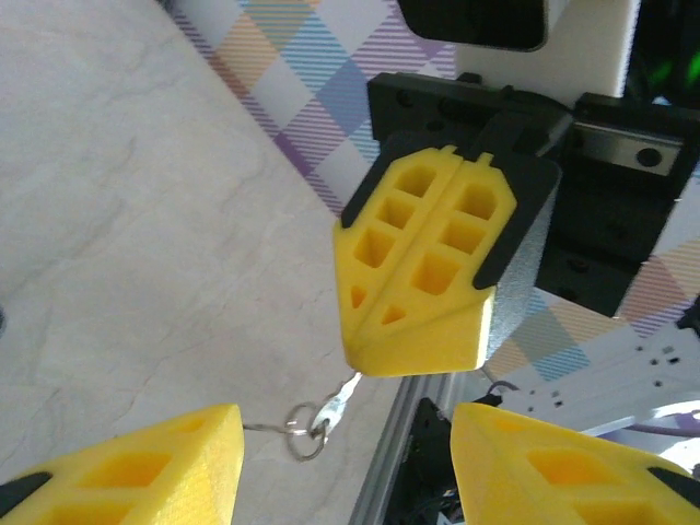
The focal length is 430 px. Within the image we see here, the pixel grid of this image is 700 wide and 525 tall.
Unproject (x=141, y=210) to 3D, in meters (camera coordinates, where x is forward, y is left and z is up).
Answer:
(0.447, 0.211, 0.056)

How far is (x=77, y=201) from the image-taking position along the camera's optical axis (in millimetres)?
400

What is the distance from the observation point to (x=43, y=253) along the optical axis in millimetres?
355

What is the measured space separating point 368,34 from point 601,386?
22.39 inches

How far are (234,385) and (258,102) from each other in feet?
1.740

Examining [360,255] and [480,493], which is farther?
[360,255]

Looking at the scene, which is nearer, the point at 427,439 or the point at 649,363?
the point at 649,363

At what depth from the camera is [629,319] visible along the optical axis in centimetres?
69.5

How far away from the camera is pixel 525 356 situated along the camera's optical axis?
0.790 meters

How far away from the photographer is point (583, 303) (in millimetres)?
151

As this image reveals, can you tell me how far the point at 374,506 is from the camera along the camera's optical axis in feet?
1.527

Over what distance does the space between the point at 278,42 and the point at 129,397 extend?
59.8 centimetres

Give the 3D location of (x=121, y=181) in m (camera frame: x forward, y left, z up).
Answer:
(0.450, 0.234, 0.087)

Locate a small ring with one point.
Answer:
(308, 420)

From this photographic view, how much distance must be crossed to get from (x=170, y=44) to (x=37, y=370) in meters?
0.521

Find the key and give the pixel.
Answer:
(348, 391)

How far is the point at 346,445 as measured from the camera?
0.482 meters

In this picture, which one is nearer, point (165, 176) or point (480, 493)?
point (480, 493)

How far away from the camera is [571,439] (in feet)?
0.238
